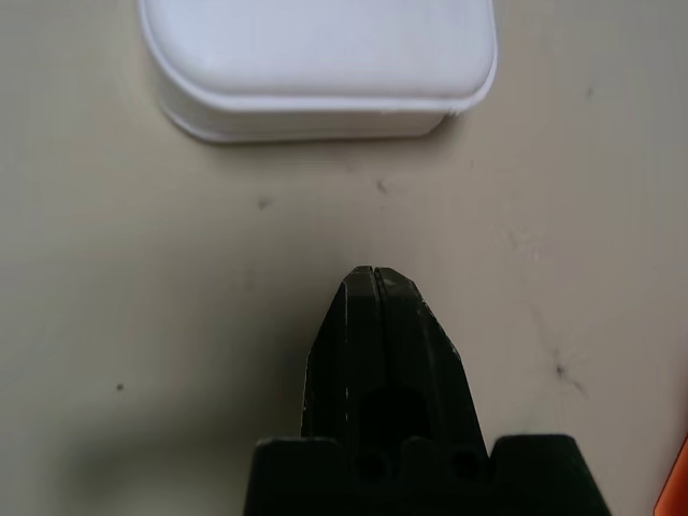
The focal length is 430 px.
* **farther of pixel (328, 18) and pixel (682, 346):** Pixel (682, 346).
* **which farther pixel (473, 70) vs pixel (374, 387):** Pixel (473, 70).
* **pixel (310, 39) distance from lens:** 97 millimeters.
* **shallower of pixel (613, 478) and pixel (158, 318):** Pixel (158, 318).
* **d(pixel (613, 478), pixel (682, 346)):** 59 millimeters.
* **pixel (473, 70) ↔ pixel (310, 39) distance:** 46 millimeters.
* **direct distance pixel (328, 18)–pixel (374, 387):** 83 millimeters.
